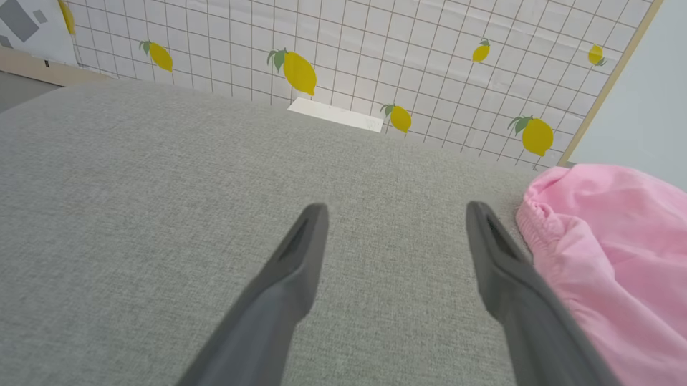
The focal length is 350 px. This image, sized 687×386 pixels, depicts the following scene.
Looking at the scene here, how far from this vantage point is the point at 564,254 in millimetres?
197

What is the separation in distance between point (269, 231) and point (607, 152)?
43.47 inches

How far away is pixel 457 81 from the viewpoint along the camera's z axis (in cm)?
75.3

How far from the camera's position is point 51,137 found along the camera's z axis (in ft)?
0.893

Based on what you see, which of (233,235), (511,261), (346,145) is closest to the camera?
(511,261)

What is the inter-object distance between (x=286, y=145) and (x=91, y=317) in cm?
17.7

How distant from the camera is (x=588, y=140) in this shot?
3.037ft

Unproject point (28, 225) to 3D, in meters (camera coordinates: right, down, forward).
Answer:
(-0.171, 0.018, 0.203)

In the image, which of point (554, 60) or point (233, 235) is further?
point (554, 60)

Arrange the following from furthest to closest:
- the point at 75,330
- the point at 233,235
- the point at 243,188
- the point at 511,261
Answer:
the point at 243,188, the point at 233,235, the point at 75,330, the point at 511,261

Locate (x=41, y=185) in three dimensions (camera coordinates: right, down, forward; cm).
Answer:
(-18.4, -0.5, 22.9)

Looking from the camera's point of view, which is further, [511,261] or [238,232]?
[238,232]

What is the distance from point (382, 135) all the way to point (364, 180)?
107 mm

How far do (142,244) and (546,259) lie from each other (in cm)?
24.0

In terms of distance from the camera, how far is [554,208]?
0.233m

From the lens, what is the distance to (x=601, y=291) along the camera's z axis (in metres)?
0.162

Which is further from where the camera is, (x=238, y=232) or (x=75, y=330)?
(x=238, y=232)

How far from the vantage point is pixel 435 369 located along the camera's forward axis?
15.9 centimetres

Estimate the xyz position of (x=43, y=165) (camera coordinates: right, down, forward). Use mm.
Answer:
(-196, -18, 244)

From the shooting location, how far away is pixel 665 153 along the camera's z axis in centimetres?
90.0

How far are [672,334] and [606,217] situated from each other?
99 millimetres

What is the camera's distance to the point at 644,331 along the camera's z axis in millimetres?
140

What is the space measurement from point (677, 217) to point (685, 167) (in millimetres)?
1078
